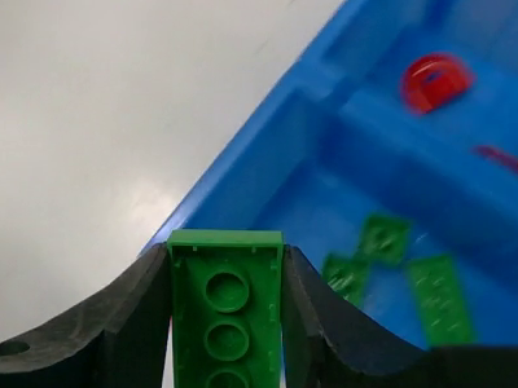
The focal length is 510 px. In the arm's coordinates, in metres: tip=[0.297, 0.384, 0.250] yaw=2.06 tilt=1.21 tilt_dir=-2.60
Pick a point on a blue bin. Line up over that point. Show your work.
Blue bin: pixel (246, 165)
Going straight down, the gripper lands at: (226, 258)
Error right in the picture: about -0.014 m (as if seen from straight overhead; perspective puts the point's pixel right of the landing spot)
Error up in the picture: about 0.089 m
Picture right, in the arm's axes = (cos(yaw), sin(yaw)) = (cos(2.06), sin(2.06)) = (-0.470, 0.883)
Picture up, in the arm's axes = (-sin(yaw), cos(yaw)) = (-0.883, -0.470)
Move = error right * picture right + error up * picture up = -0.014 * (-0.470, 0.883) + 0.089 * (-0.883, -0.470) = (-0.072, -0.054) m
Target = tip + move = (0.297, 0.384) + (-0.072, -0.054) = (0.225, 0.330) m
Distance to move = sqrt((-0.072)^2 + (-0.054)^2) = 0.090 m
Already lined up (within 0.02 m)? 0.090 >= 0.02, so no
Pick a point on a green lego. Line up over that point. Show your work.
Green lego: pixel (227, 334)
Going straight down, the gripper lands at: (226, 258)
Error right in the picture: about 0.000 m
Error up in the picture: about -0.021 m
Picture right, in the arm's axes = (cos(yaw), sin(yaw)) = (cos(2.06), sin(2.06)) = (-0.470, 0.883)
Picture up, in the arm's axes = (-sin(yaw), cos(yaw)) = (-0.883, -0.470)
Move = error right * picture right + error up * picture up = 0.000 * (-0.470, 0.883) + (-0.021) * (-0.883, -0.470) = (0.019, 0.010) m
Target = tip + move = (0.297, 0.384) + (0.019, 0.010) = (0.316, 0.394) m
Distance to move = sqrt(0.019^2 + 0.010^2) = 0.021 m
Already lined up (within 0.02 m)? 0.021 >= 0.02, so no
